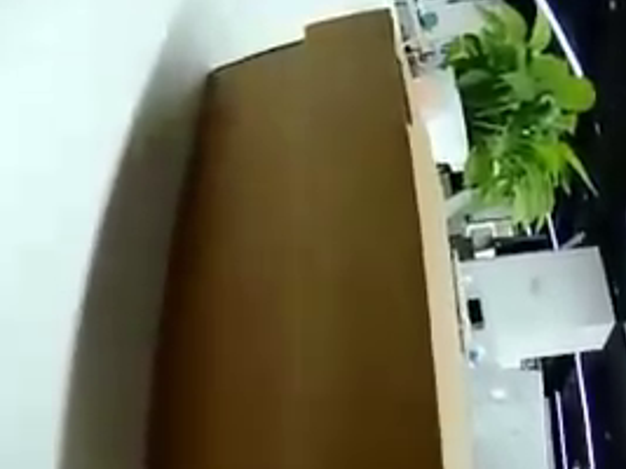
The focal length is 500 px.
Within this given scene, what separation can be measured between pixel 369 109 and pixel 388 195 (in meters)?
0.041

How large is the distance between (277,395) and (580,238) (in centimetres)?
583.5

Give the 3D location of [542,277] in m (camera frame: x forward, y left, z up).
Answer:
(5.252, -2.631, -0.430)

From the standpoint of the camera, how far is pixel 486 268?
548.0 cm

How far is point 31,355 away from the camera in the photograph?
114 millimetres

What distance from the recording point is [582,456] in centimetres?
477.8

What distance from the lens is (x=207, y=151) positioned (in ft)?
0.673

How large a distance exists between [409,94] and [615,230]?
197.83 inches

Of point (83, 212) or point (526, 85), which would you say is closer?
point (83, 212)

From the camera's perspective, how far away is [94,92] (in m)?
0.159

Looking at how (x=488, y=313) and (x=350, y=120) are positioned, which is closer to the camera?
(x=350, y=120)

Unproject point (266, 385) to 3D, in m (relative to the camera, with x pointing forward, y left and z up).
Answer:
(0.134, 0.013, -0.042)

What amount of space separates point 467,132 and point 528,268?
16.902ft

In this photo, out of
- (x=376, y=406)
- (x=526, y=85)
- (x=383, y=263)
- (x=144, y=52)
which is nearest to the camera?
(x=376, y=406)

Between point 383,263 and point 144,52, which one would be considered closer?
point 383,263

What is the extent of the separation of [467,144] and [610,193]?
14.154 feet

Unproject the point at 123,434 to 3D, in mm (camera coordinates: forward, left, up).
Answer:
(139, 62, -61)

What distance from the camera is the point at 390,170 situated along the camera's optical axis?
0.155 m

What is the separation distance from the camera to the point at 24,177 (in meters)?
0.124

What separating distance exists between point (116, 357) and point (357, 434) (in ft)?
0.269

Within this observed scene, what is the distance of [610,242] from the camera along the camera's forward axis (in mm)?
4429

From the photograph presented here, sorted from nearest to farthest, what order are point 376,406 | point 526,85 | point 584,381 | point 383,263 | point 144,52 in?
point 376,406 < point 383,263 < point 144,52 < point 526,85 < point 584,381

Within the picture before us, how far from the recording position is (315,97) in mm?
189
